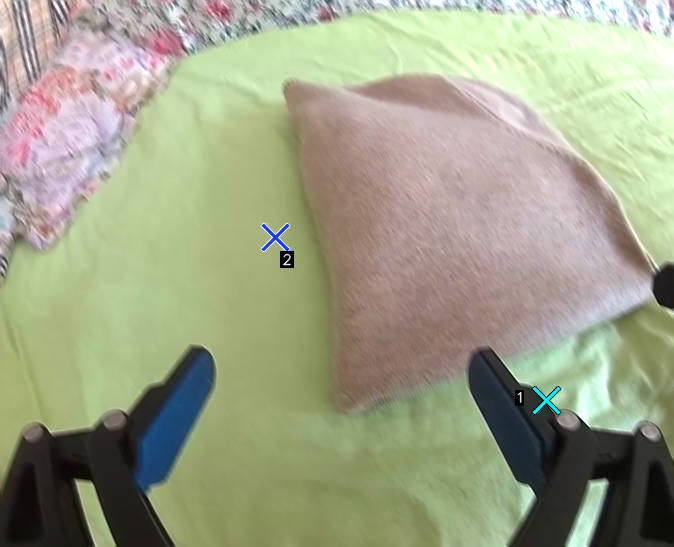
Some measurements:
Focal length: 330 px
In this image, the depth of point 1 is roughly 7 in.
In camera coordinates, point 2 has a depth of 11 in.
